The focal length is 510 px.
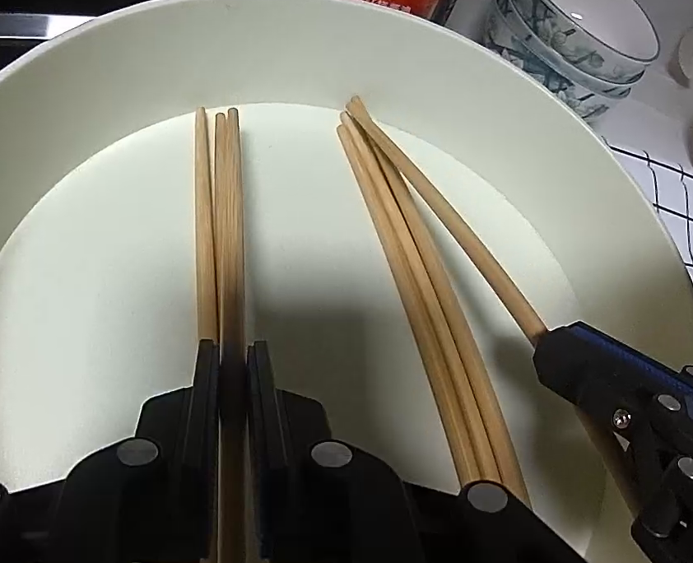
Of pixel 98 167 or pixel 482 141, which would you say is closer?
pixel 98 167

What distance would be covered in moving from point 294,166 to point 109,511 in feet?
0.558

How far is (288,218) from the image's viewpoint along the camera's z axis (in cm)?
19.7

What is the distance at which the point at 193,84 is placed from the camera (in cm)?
19.1

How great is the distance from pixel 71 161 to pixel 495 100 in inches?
7.32

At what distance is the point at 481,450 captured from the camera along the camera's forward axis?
0.172 m

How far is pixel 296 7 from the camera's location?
18.5 centimetres

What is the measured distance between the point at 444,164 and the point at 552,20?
120mm

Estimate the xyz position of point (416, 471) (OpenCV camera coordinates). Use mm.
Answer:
(27, 66, 169)

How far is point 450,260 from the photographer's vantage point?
0.215 meters

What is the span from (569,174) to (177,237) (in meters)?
0.176

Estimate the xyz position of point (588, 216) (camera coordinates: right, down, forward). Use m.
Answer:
(0.116, -0.027, 0.218)

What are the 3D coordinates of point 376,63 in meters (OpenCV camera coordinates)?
(0.017, -0.097, 0.213)

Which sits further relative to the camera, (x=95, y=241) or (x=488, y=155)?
(x=488, y=155)

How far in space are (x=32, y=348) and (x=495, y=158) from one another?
0.707 feet

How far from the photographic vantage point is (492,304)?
0.213m

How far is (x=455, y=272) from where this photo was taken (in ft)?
0.701

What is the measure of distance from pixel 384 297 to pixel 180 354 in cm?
8.0

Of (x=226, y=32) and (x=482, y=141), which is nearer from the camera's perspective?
(x=226, y=32)

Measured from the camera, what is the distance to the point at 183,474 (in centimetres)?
7.4

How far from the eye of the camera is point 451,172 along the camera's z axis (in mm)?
240

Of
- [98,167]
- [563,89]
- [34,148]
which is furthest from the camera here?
[563,89]

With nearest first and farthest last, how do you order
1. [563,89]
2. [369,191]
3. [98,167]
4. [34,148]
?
[34,148] < [98,167] < [369,191] < [563,89]
